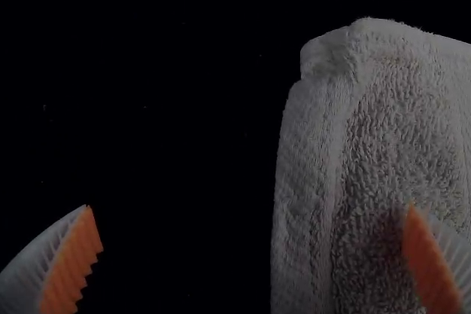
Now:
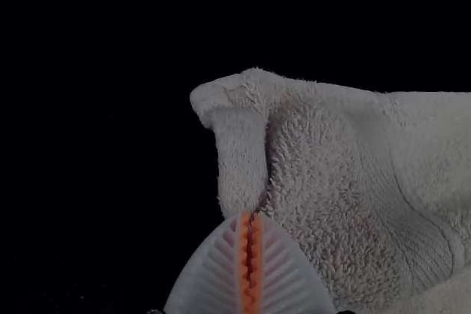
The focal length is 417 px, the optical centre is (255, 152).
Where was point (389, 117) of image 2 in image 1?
out of view
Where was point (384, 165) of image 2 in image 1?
out of view
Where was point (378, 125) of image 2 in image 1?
out of view
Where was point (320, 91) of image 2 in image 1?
moved
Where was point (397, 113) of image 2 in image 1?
out of view
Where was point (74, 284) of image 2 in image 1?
out of view
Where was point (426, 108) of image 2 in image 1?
out of view
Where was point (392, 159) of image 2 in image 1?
out of view
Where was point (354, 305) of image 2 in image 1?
out of view
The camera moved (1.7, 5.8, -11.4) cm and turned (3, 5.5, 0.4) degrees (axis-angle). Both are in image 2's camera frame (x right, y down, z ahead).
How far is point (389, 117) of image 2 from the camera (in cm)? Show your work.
In image 1: out of view, so can't triangulate
Estimated depth ≈ 16.6 cm
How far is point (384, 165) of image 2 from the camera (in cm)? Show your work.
In image 1: out of view, so can't triangulate
Estimated depth ≈ 16.0 cm
